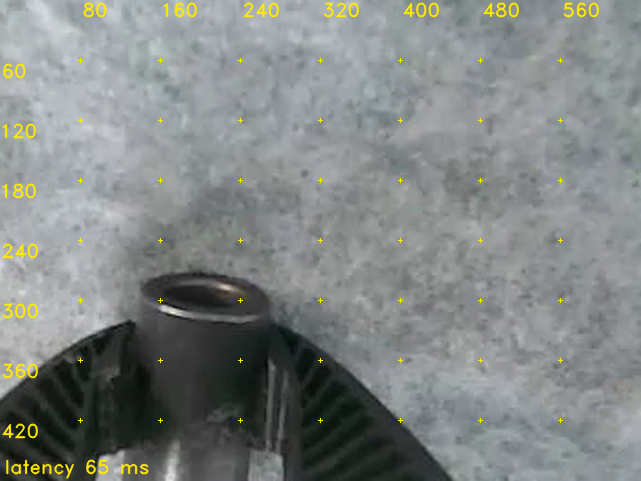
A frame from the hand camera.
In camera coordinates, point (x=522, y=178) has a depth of 11.4 cm.
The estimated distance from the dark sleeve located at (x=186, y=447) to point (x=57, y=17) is 5.9 cm.
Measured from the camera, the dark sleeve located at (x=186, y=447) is 11.0 cm away.
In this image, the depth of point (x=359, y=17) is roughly 10.5 cm.
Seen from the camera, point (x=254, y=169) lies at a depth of 11.1 cm.
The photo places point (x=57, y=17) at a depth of 10.3 cm.
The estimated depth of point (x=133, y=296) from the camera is 11.7 cm.
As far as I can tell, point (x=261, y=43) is 10.5 cm from the camera.
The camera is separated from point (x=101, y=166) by 11.0 cm.
